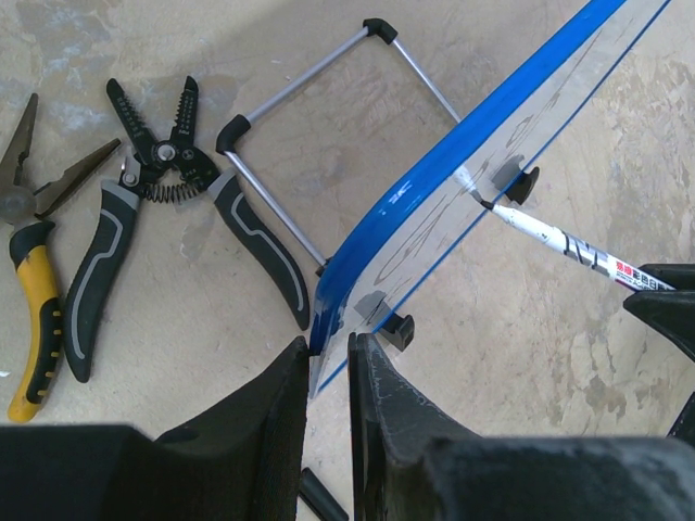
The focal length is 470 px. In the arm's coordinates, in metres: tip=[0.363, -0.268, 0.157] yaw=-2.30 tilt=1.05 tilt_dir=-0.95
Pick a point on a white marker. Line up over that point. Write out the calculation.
White marker: pixel (554, 238)
Going straight down, the gripper lands at: (261, 341)
Offset right in the picture: about 0.113 m
Offset up in the picture: about 0.047 m
Picture right, in the arm's axes = (cos(yaw), sin(yaw)) = (cos(-2.30), sin(-2.30)) = (-0.666, -0.746)
Picture up, in the arm's axes = (-sin(yaw), cos(yaw)) = (0.746, -0.666)
Move = offset right * picture right + offset up * picture up = 0.113 * (-0.666, -0.746) + 0.047 * (0.746, -0.666) = (-0.040, -0.116) m
Goal = tip + move = (0.363, -0.268) + (-0.040, -0.116) = (0.323, -0.384) m
Distance to move = sqrt((-0.040)^2 + (-0.116)^2) = 0.123 m
Lined up already (within 0.02 m)? 0.123 >= 0.02, so no
